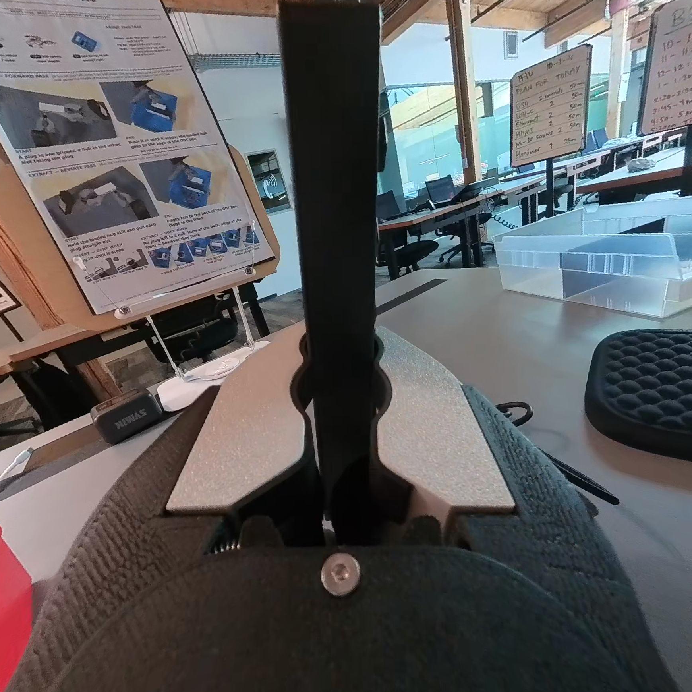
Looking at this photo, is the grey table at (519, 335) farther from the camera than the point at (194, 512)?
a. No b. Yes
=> b. Yes
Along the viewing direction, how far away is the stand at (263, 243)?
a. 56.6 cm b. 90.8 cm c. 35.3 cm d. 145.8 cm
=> a. 56.6 cm
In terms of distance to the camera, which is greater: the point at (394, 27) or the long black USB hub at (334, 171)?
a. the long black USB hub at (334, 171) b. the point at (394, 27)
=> b. the point at (394, 27)
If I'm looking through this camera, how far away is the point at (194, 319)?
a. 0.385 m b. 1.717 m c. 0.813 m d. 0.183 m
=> b. 1.717 m
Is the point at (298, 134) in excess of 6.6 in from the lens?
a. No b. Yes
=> a. No
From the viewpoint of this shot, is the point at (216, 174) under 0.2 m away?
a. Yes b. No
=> b. No
